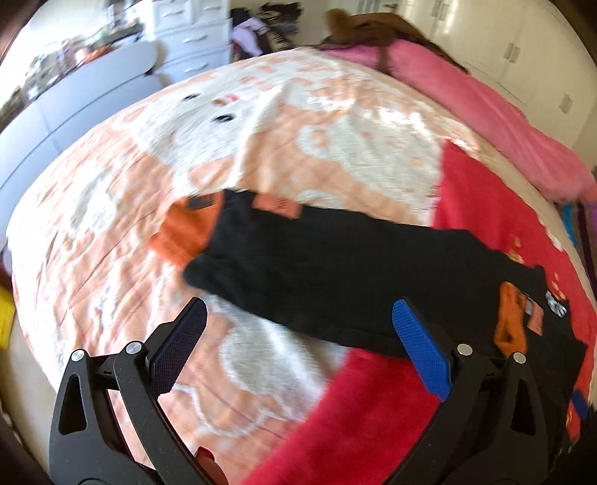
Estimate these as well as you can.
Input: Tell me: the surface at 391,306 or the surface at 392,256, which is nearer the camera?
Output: The surface at 391,306.
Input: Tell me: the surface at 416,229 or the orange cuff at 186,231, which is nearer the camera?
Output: The orange cuff at 186,231.
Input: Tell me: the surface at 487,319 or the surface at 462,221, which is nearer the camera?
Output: The surface at 487,319.
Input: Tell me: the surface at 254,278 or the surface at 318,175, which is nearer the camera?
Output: The surface at 254,278.
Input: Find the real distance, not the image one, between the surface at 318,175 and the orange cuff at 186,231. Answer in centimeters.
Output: Around 15.6 cm.
